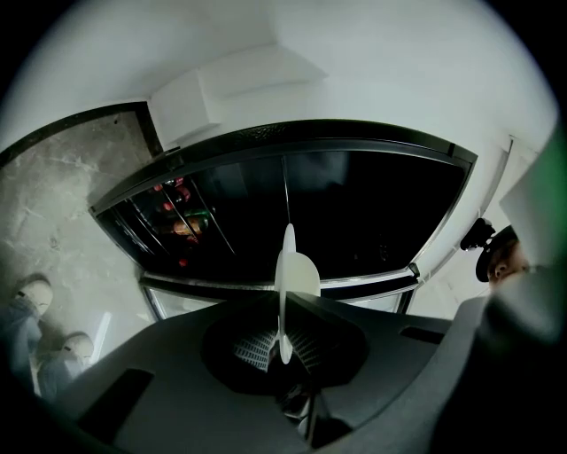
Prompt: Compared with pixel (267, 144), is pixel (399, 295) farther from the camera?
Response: yes

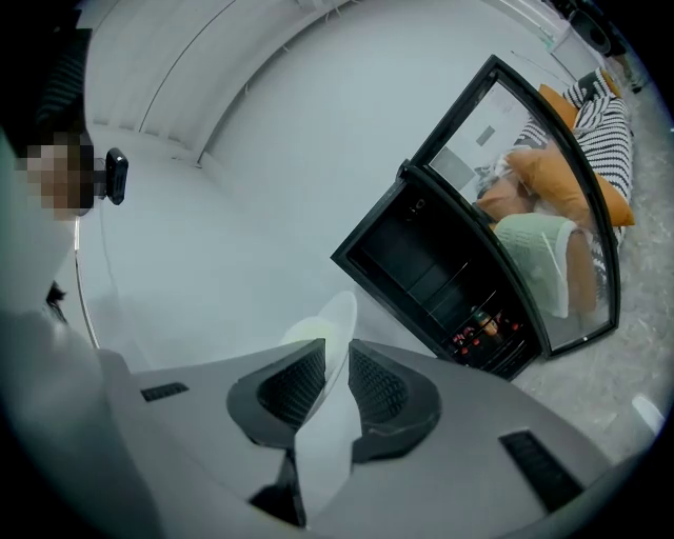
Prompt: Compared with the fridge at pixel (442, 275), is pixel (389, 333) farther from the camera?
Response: yes

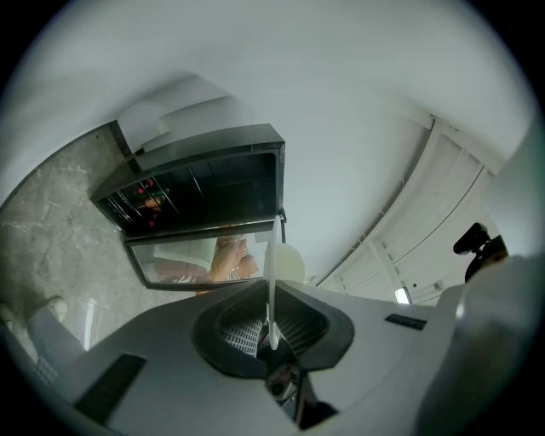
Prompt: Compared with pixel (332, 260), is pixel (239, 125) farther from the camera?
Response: no

